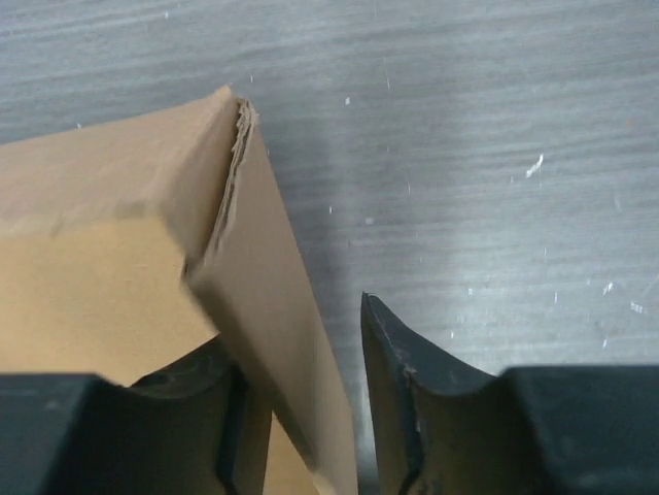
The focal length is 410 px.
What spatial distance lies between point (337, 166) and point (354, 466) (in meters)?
0.159

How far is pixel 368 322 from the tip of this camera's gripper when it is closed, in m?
0.029

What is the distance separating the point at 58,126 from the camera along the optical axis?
0.765 feet

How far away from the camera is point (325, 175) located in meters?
0.218

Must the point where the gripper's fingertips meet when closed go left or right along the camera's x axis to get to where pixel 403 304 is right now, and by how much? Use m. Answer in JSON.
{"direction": "right", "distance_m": 0.045}

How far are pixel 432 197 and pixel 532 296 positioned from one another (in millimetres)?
74

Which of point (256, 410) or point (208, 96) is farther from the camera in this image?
point (208, 96)

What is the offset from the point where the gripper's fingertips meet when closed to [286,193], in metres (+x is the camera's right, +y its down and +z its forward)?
(-0.018, -0.050, 0.072)

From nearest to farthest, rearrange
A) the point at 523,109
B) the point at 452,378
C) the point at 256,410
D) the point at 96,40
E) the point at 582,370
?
the point at 582,370, the point at 452,378, the point at 256,410, the point at 523,109, the point at 96,40

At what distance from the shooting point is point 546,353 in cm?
21.2

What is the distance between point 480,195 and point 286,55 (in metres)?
0.127

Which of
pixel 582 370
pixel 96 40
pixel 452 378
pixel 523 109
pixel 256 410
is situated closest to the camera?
pixel 582 370

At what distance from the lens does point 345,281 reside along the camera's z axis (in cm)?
22.1

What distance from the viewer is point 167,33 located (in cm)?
22.2

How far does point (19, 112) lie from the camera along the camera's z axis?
235 mm

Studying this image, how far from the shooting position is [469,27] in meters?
0.204

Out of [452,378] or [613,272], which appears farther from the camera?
[613,272]

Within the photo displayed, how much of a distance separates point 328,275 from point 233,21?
147 millimetres

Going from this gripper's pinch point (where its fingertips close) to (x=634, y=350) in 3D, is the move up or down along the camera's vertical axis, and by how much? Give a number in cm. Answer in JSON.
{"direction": "down", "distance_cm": 3.3}

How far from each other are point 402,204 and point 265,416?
0.452ft

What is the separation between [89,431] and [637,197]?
0.247 metres

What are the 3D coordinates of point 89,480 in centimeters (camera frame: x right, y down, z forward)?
(-2.2, 2.1, 3.7)

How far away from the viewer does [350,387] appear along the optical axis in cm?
22.5

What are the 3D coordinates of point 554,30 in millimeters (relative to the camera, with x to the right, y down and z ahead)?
(115, -111, 200)

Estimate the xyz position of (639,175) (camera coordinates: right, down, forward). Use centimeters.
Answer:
(15.8, -3.8, 20.0)

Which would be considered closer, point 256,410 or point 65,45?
point 256,410

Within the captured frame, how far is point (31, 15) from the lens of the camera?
0.230 m
